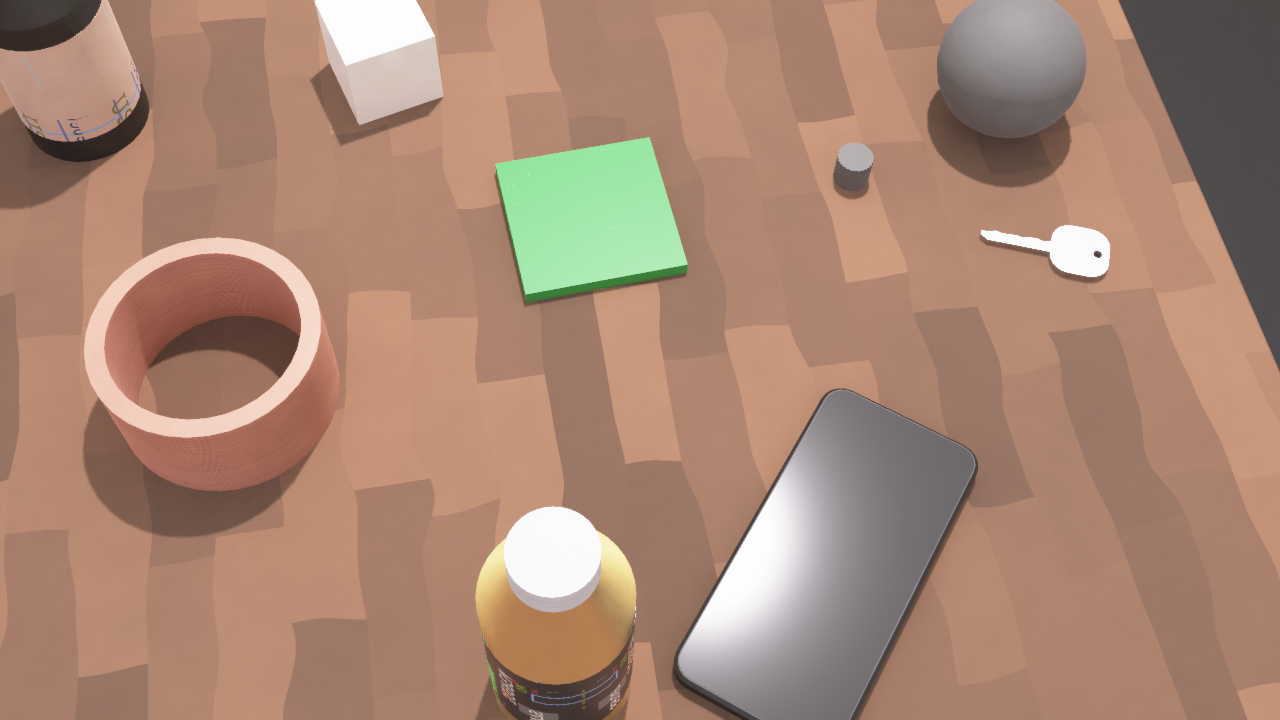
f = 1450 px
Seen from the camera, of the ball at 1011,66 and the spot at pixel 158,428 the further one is the ball at 1011,66.
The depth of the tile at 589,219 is 651 mm.
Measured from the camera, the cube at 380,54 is 650 mm away.
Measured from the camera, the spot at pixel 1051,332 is 634 mm away.
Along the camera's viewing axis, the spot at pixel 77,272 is 638 mm out.
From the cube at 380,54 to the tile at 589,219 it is 119 mm.
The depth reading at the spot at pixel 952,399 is 616 mm.
